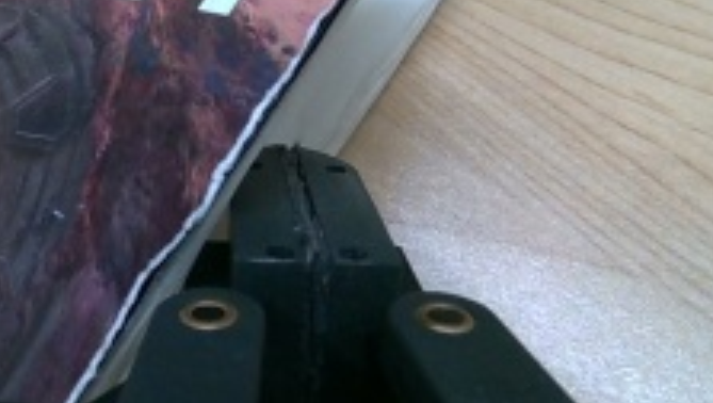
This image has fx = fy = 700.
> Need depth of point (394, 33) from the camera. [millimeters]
It's roughly 131 mm from the lens.
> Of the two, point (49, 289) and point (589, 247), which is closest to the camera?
That would be point (49, 289).
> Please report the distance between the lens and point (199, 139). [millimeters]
Its depth is about 77 mm.
